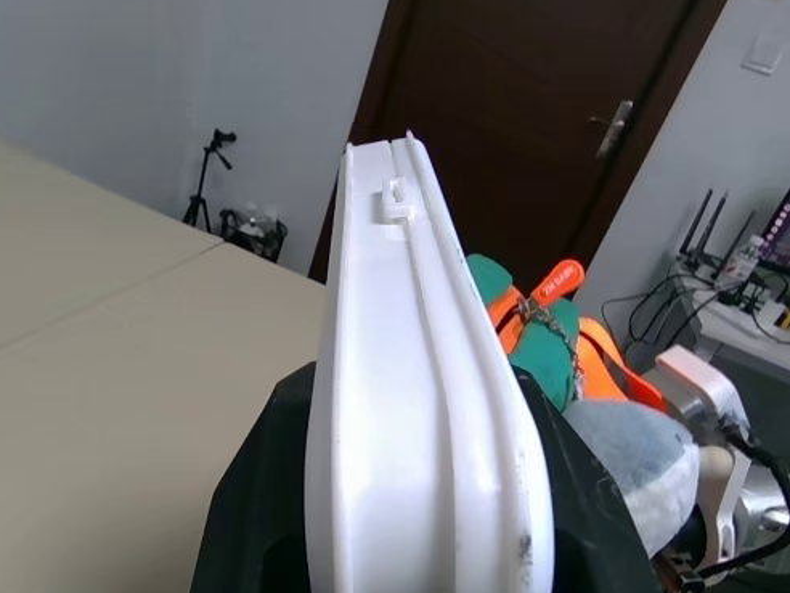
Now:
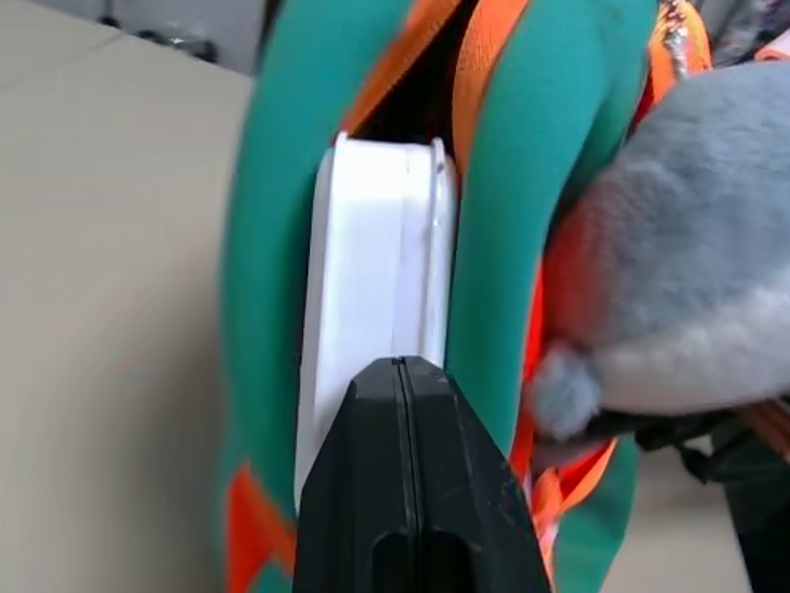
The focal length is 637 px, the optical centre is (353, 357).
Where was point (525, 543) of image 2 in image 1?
on the gripper
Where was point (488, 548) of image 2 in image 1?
on the gripper
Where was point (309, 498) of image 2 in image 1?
on the gripper
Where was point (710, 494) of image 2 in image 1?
out of view
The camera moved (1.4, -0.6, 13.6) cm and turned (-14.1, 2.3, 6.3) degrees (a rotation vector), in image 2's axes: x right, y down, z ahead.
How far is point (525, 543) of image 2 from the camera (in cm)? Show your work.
Match in image 1: it moves with the camera, so can't triangulate
Depth ~ 7.6 cm
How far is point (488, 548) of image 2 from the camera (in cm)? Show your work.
Match in image 1: it moves with the camera, so can't triangulate
Depth ~ 7.3 cm
